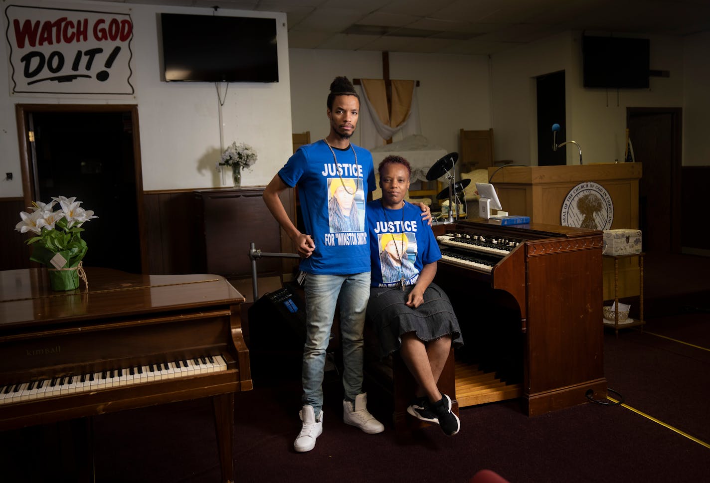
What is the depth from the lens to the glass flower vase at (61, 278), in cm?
235.2
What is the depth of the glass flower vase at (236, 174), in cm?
595.7
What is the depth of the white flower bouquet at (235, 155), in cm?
594.5
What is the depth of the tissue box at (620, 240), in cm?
423.4
